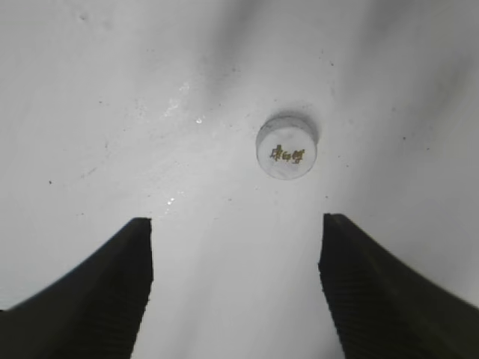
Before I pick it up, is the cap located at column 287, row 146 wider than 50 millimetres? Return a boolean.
false
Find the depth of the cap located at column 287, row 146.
About 16.9 centimetres.
